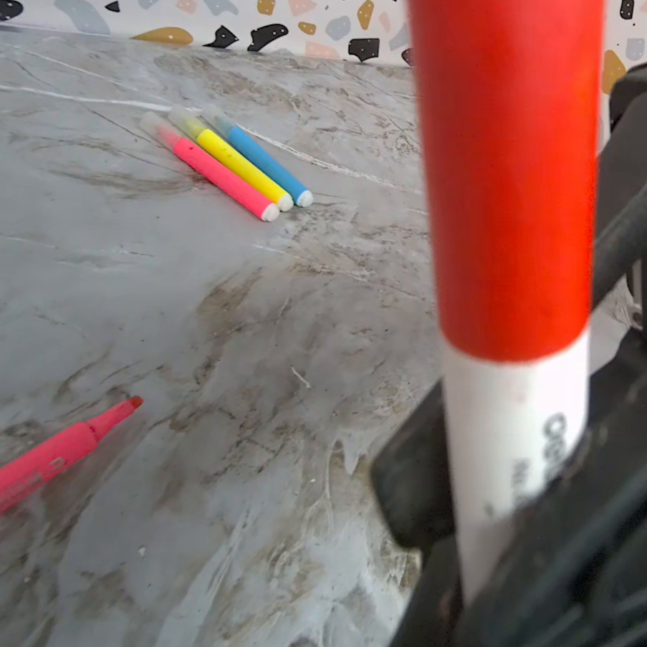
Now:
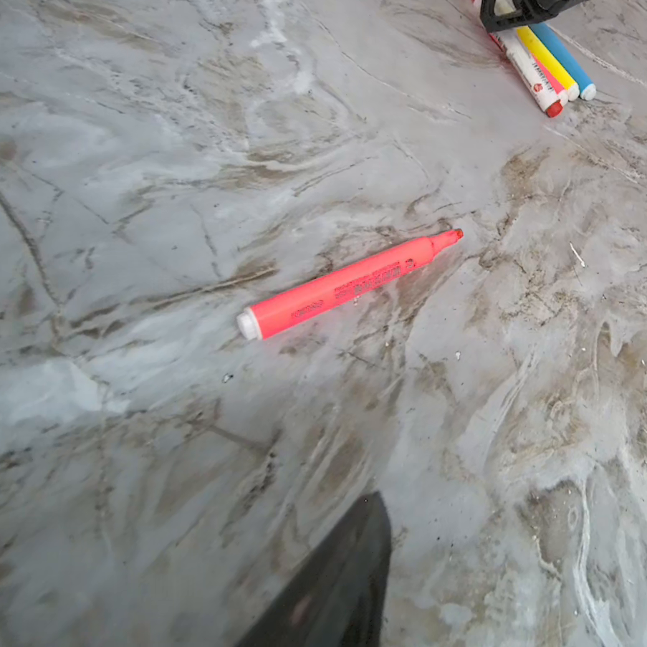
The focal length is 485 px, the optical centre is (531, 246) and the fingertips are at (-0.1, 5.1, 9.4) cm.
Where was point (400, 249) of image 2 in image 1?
[42, 449]
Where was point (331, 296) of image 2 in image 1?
out of view
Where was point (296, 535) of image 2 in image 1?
out of view
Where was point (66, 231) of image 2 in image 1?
out of view
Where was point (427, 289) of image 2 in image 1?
[92, 484]
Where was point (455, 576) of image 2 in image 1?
out of view
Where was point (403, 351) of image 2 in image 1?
[54, 579]
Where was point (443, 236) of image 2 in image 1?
[110, 413]
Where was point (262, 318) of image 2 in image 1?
out of view
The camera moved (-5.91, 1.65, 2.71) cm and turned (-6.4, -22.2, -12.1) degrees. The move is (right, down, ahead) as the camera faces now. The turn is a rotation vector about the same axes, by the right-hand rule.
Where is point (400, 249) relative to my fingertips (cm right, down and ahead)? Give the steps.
Match in image 1: (42, 449)
Lens distortion: small
Without the rotation = (42, 449) rotated by (6.4, 22.2, 12.1) degrees = (314, 286)
Shift in x = 314 - 400 = -86 px
Pixels from centre = 314 - 531 = -217 px
Depth = (focal length * move right - pixels from centre * move ahead) / shift = (485 * (-5.91) - (-217) * 2.71) / (-86) = (-2866.35 - (-588.07)) / (-86) = -2278.28 / (-86) = 26.5 cm
Right of the camera = (x - centre x) * depth / focal length = (400 - 531) * 26.5 / 485 = -7.2 cm
Down from the camera = (y - centre y) * depth / focal length = (249 - 246) * 26.5 / 485 = 0.2 cm
Offset = (right, down, depth) - fingertips = (-7.2, 0.2, 26.5) - (-0.1, 5.1, 9.4) = (-7.1, -4.9, 17.1) cm
Is that point where the fingertips would close? no
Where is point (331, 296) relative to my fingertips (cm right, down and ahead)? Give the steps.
Match in image 1: out of view, so can't triangulate
Depth by eye ~ 23.7 cm
Right of the camera = (x - centre x) * depth / focal length = (331 - 531) * 23.7 / 485 = -9.8 cm
Down from the camera = (y - centre y) * depth / focal length = (296 - 246) * 23.7 / 485 = 2.4 cm
Offset = (right, down, depth) - fingertips = (-9.8, 2.4, 23.7) - (-0.1, 5.1, 9.4) = (-9.7, -2.7, 14.3) cm
Is that point where the fingertips would close? no
